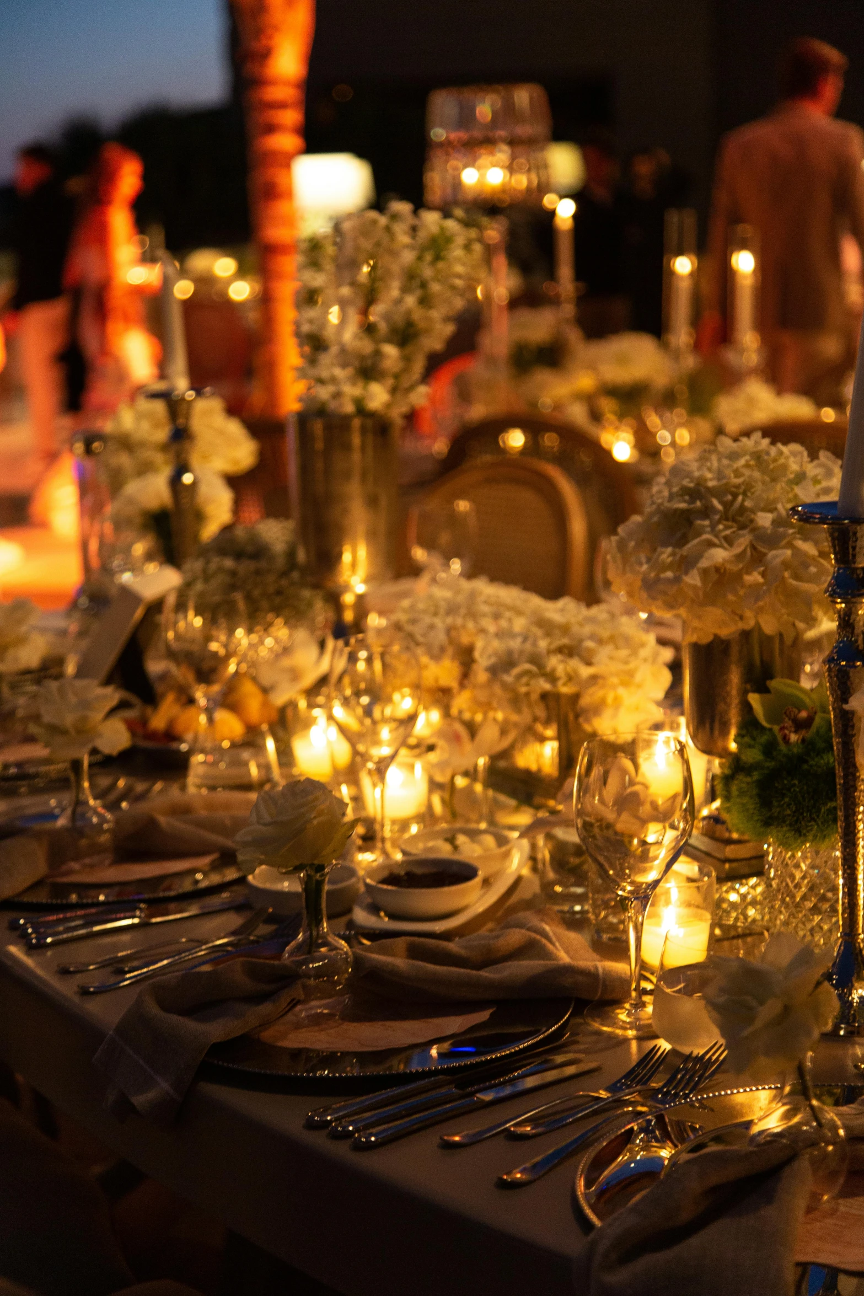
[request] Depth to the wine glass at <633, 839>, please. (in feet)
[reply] Approx. 5.9 feet.
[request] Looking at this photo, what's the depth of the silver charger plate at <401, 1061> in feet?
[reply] Approx. 5.7 feet.
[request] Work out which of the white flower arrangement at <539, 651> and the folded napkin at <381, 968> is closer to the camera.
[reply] The folded napkin.
